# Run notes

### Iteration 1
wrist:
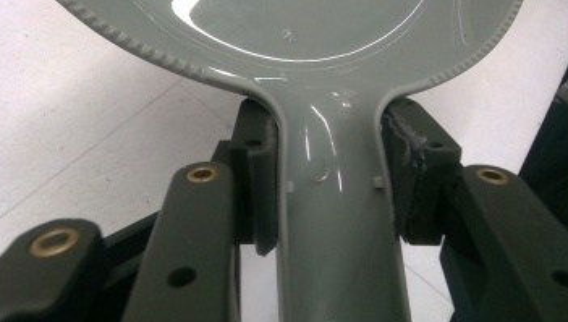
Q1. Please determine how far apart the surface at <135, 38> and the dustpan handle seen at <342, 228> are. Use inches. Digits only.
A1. 2.8

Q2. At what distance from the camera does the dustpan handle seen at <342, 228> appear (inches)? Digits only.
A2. 3.4

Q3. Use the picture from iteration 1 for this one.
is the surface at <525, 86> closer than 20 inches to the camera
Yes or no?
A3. Yes.


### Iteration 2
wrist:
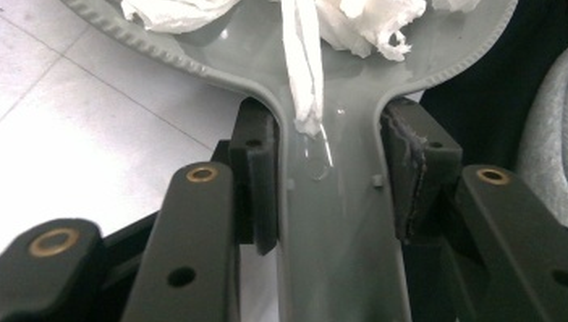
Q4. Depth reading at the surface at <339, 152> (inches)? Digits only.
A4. 3.7

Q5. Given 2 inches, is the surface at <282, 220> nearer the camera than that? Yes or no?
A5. No.

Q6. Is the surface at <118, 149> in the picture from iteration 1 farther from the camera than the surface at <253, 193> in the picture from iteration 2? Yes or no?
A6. Yes.

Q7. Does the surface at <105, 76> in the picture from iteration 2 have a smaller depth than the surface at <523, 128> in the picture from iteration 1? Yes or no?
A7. Yes.

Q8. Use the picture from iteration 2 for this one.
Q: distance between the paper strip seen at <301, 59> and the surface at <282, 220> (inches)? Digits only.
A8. 1.9

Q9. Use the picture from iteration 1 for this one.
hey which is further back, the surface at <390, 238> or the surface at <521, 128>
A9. surface at <521, 128>

